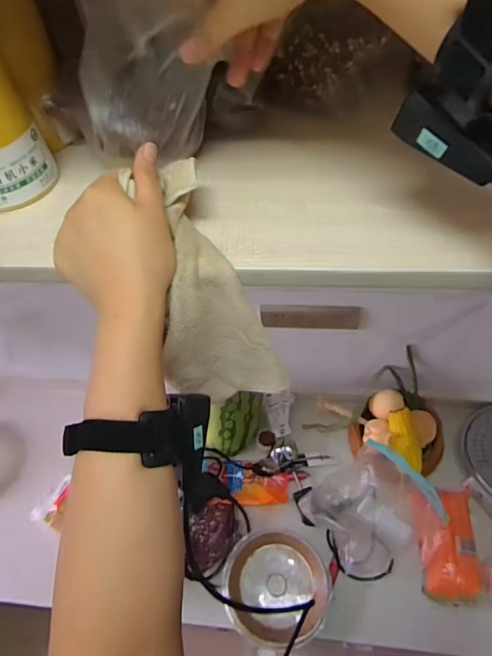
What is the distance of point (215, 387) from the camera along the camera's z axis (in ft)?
1.34

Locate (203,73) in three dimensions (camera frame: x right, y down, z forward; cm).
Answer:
(-3.2, -19.4, 33.9)

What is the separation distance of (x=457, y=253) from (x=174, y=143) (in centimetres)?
23.6

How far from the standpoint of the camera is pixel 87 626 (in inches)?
9.64

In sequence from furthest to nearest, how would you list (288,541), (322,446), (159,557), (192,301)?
(322,446) > (288,541) > (192,301) > (159,557)

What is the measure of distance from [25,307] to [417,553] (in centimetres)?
101.2

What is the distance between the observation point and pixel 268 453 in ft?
3.23

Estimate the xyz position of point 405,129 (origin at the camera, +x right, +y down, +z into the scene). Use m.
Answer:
(0.098, -0.122, 0.274)

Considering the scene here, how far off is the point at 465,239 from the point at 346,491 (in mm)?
698

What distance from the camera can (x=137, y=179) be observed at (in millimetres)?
320

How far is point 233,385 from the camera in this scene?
0.41m

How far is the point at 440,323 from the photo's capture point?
0.83 meters

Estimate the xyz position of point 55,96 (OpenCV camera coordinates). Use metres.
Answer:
(-0.178, -0.216, 0.416)

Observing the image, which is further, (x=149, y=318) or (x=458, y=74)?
(x=149, y=318)

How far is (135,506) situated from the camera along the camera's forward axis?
264 millimetres

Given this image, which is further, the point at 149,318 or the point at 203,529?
the point at 203,529

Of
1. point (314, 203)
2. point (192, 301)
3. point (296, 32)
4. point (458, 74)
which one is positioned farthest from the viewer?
point (296, 32)

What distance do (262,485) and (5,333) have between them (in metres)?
0.70

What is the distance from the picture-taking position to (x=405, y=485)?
86.0 centimetres

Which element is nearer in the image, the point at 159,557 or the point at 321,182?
the point at 159,557

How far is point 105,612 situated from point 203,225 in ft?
0.89

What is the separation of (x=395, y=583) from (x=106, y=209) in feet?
2.75

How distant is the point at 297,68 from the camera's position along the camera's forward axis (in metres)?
0.42
